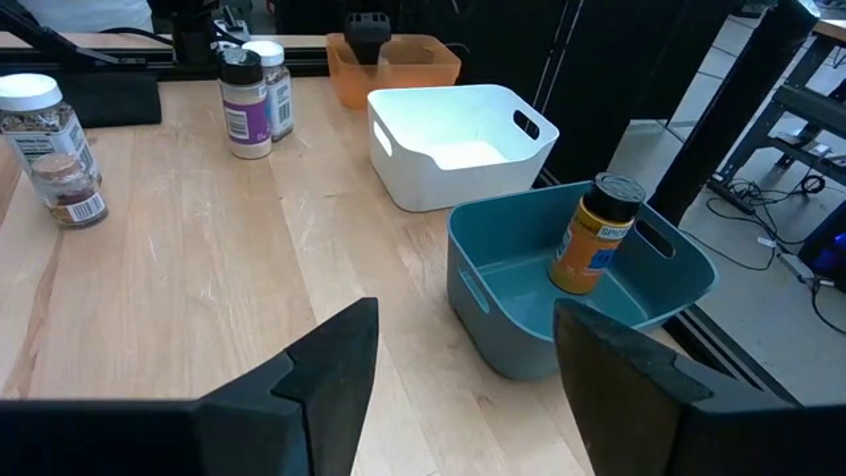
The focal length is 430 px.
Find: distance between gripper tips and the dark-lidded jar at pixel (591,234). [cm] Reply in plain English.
The gap between the jaw tips and the dark-lidded jar at pixel (591,234) is about 29 cm.
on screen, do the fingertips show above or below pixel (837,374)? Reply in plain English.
In the image, the fingertips are above pixel (837,374).
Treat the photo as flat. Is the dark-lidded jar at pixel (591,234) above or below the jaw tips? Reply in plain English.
In the photo, the dark-lidded jar at pixel (591,234) is above the jaw tips.
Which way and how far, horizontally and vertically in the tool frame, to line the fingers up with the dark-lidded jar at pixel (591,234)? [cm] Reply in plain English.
In the gripper frame, pointing the fingers straight at the dark-lidded jar at pixel (591,234) calls for a shift of 13 cm right and 7 cm down.
